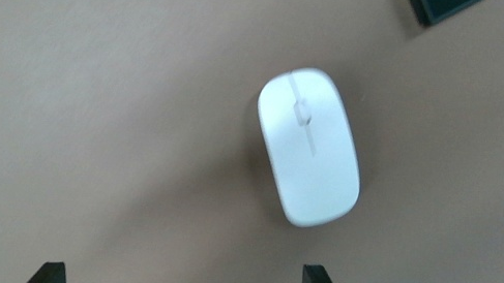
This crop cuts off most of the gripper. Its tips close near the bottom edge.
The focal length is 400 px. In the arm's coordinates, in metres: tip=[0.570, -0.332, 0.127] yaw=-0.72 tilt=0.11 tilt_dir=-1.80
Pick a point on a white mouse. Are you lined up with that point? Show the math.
White mouse: pixel (308, 147)
Going straight down, the gripper lands at: (186, 173)
Error right in the picture ≈ 0.085 m
Error up in the picture ≈ 0.021 m
Picture right, in the arm's axes = (cos(yaw), sin(yaw)) = (cos(-0.72), sin(-0.72)) = (0.752, -0.659)
Picture up, in the arm's axes = (-sin(yaw), cos(yaw)) = (0.659, 0.752)
Move = error right * picture right + error up * picture up = 0.085 * (0.752, -0.659) + 0.021 * (0.659, 0.752) = (0.078, -0.040) m
Goal = tip + move = (0.570, -0.332) + (0.078, -0.040) = (0.648, -0.372) m
Length of the move = sqrt(0.078^2 + (-0.040)^2) = 0.088 m
Lined up (within 0.02 m)? 0.088 >= 0.02, so no
